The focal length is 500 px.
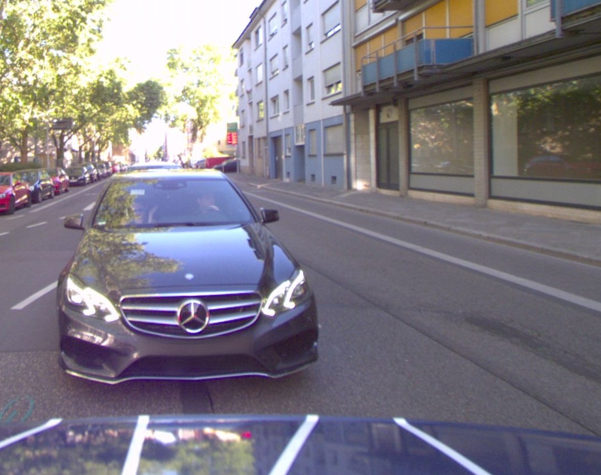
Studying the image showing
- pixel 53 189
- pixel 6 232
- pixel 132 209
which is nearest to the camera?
pixel 132 209

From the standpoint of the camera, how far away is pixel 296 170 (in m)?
31.2

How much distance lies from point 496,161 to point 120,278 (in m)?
13.1

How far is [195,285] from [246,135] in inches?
1694

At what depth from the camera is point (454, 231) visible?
40.2 ft

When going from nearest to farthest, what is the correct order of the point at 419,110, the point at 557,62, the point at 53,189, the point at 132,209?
1. the point at 132,209
2. the point at 557,62
3. the point at 419,110
4. the point at 53,189

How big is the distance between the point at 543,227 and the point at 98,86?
3021 centimetres

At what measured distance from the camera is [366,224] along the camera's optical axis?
13757 millimetres

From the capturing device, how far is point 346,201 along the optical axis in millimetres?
19010

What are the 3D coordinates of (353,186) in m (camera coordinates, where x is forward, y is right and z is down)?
(22.87, 1.91, -2.25)

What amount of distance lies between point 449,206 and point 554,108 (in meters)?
6.15

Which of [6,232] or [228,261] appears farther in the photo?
[6,232]

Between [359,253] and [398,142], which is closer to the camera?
[359,253]

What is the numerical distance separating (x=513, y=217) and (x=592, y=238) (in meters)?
2.92

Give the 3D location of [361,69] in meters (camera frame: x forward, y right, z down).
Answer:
(21.36, 2.26, -6.86)

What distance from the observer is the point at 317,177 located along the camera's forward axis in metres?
27.3

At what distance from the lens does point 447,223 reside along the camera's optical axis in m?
13.3

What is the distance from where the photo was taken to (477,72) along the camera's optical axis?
1384 cm

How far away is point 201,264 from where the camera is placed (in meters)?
3.76

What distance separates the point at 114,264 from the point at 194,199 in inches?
56.3

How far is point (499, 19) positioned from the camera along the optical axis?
45.3 feet

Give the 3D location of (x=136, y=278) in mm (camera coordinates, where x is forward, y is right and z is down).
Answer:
(3314, -1127, 294)

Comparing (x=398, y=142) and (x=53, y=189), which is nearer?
(x=398, y=142)
